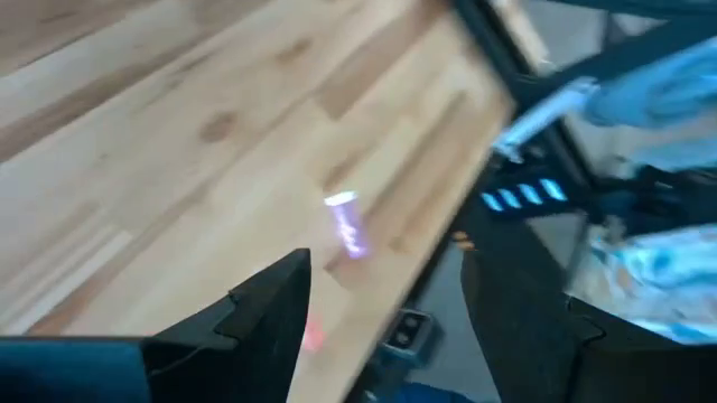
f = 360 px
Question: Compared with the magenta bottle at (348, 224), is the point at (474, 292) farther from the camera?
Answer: No.

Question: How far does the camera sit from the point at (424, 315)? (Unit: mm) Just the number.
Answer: 369

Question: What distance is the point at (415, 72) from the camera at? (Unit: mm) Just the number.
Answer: 473

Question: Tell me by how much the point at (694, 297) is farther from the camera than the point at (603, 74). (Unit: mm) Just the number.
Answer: 1708

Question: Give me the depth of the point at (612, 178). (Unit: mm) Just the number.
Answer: 643

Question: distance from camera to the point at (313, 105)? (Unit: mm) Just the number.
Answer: 377

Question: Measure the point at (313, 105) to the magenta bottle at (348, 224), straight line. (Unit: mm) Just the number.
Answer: 129

